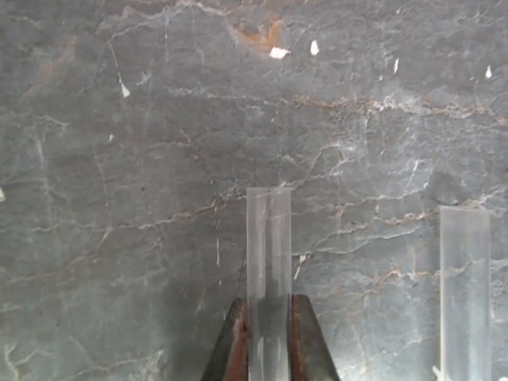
The left/right displacement of the test tube at [464, 224] relative to the tool tip is 0.073 metres right.
In the end effector frame, the vertical misalignment between the approach axis and the test tube at [464, 224] is 0.017 metres up.
Ignoring sideways offset, the test tube at [464, 224] is ahead of the fingertips along the tool axis by 0.023 metres.
